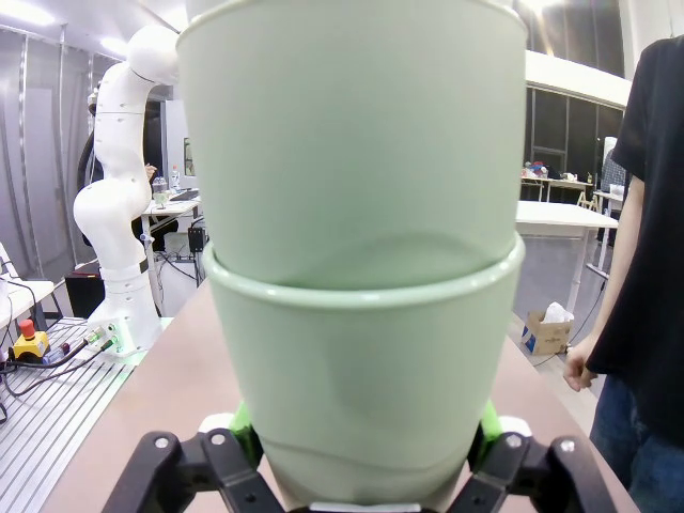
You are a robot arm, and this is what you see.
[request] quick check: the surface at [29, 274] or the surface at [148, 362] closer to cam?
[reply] the surface at [148, 362]
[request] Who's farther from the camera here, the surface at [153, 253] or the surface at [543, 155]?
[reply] the surface at [543, 155]
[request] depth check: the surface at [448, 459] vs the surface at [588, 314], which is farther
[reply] the surface at [588, 314]
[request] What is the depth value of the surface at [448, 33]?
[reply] 5 centimetres
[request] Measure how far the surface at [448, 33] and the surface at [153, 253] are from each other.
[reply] 269 centimetres
